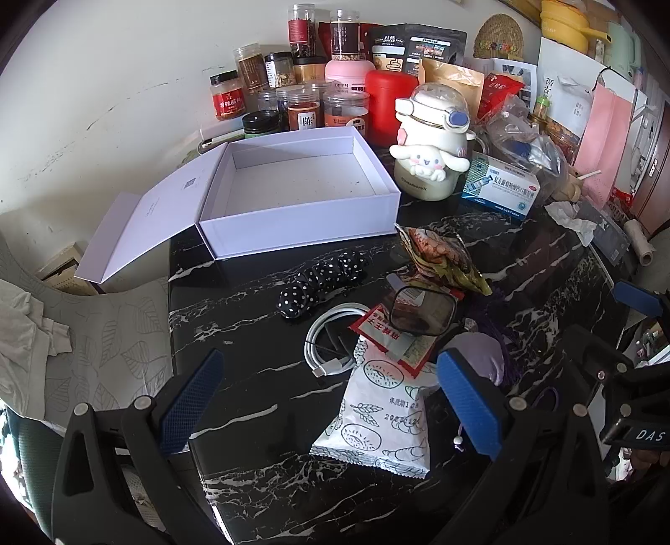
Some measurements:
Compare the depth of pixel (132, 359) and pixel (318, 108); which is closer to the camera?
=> pixel (318, 108)
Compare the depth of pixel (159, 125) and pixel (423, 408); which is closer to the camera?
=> pixel (423, 408)
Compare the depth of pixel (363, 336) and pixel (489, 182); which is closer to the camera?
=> pixel (363, 336)
